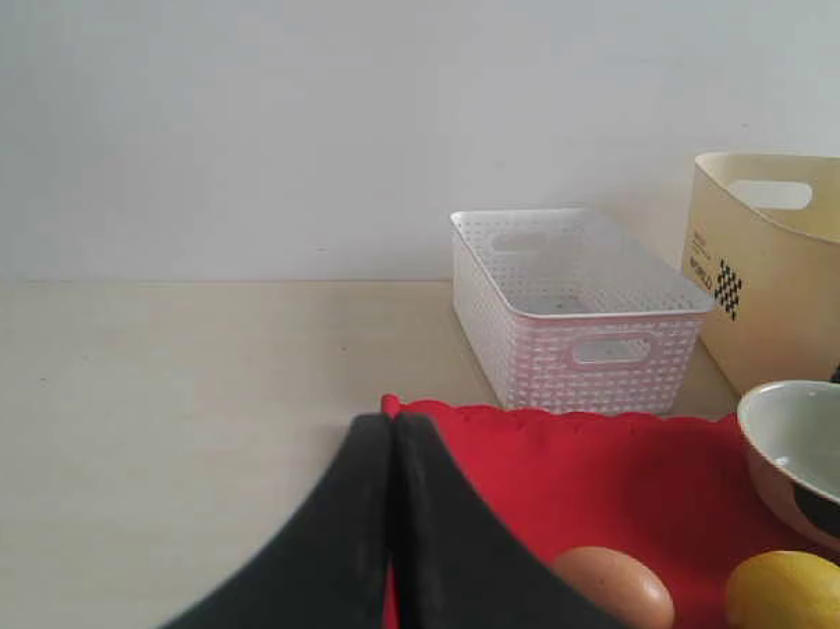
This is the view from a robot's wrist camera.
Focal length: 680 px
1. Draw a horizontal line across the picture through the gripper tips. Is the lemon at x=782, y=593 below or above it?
Below.
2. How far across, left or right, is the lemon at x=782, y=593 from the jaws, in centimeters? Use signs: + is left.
-16.7
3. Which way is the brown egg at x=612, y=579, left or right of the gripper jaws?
right
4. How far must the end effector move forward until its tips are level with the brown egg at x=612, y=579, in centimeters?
13.7
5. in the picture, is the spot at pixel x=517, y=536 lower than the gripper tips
Yes.
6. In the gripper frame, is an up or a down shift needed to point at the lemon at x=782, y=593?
down
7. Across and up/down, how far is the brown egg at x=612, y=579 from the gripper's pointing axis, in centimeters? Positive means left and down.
(-9.5, 15.7)
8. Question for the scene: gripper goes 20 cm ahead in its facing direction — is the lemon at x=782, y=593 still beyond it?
No.
